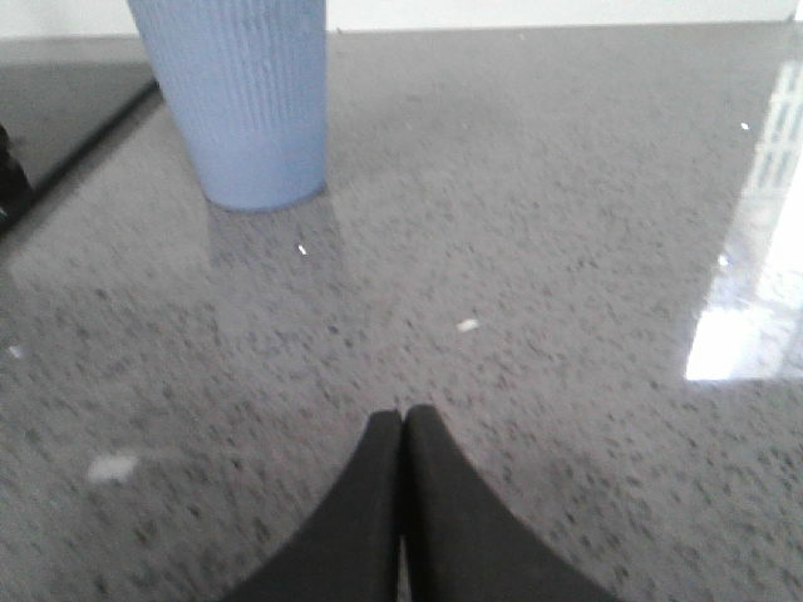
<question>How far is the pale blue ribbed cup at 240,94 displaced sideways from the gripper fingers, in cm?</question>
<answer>left by 6.1 centimetres</answer>
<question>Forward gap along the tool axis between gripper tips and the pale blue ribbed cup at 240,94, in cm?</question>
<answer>approximately 14.3 centimetres</answer>
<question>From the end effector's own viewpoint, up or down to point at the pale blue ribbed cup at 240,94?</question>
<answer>up</answer>
